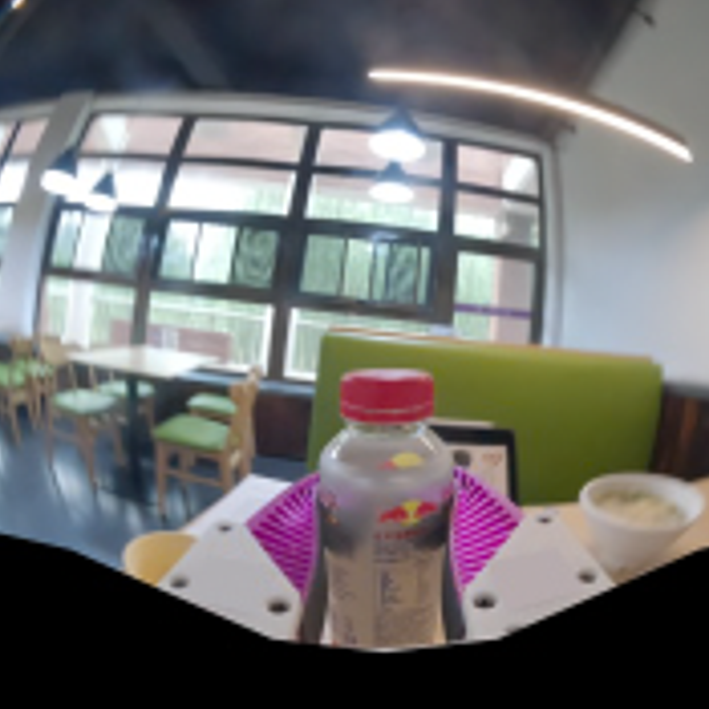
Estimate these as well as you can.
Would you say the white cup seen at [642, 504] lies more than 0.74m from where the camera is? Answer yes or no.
no
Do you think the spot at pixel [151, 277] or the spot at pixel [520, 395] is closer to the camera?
the spot at pixel [520, 395]
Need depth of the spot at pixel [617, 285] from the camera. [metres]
1.67m
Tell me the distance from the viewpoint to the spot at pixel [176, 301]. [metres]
2.87m
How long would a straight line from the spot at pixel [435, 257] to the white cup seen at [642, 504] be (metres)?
2.75m
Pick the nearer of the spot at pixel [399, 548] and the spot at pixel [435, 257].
the spot at pixel [399, 548]
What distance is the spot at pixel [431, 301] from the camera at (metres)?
2.91m
